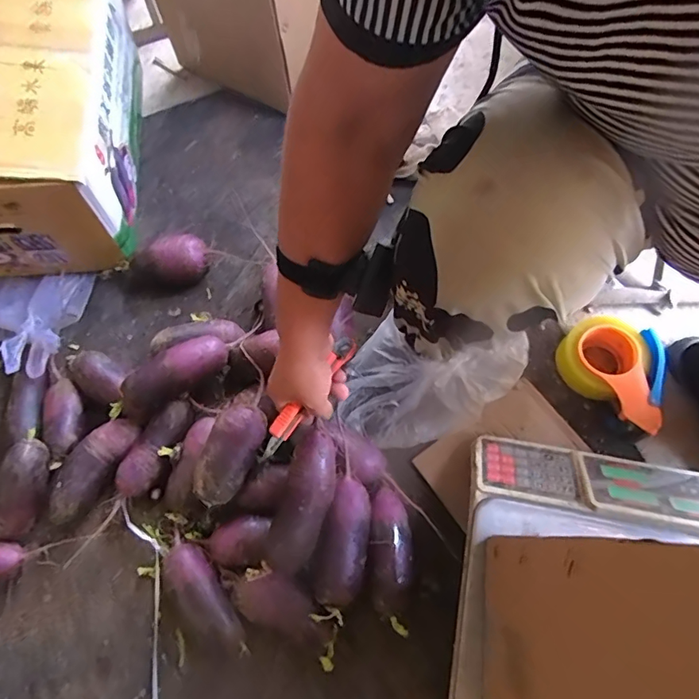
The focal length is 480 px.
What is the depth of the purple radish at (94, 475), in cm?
68.0
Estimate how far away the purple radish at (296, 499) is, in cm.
58.2
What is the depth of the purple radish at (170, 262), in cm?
80.6
